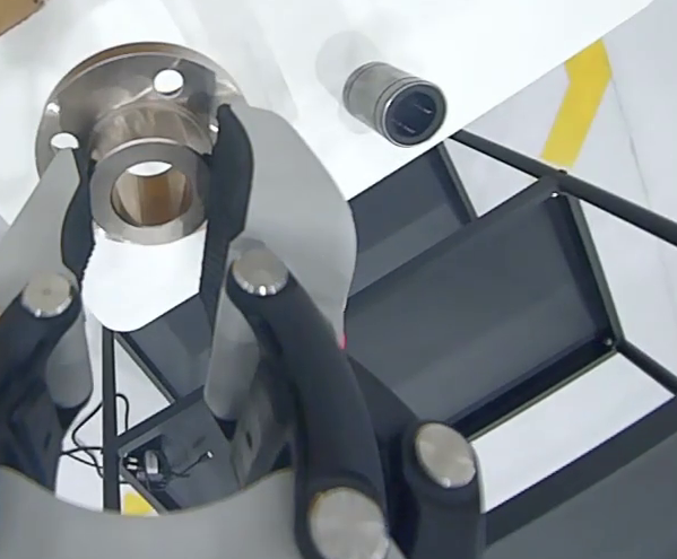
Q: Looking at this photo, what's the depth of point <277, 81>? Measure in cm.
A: 43.1 cm
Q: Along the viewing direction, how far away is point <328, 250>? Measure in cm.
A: 9.9 cm
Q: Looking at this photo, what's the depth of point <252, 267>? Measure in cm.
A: 8.6 cm
